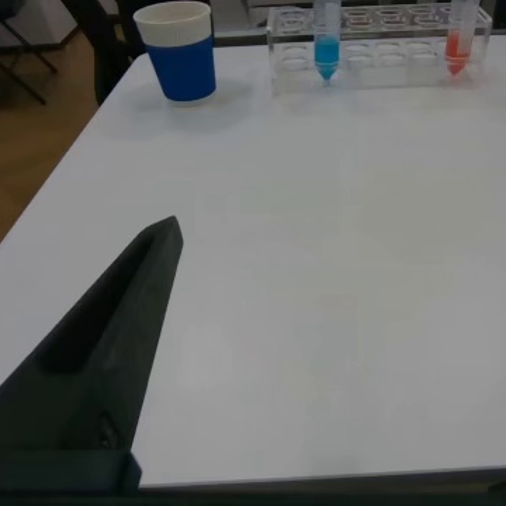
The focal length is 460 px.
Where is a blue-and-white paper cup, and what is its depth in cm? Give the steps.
Pixel: (191, 69)
Endpoints: (150, 55), (213, 49)
Span in the image = sqrt((213 - 150)^2 + (55 - 49)^2) = 63 px
Real span ≈ 6.5 cm
Distance = focal length * real span / span in the image = 460 * 6.5 / 63 = 47.5 cm
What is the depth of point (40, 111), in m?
2.138
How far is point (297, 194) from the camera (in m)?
0.380
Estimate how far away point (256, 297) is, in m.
0.299
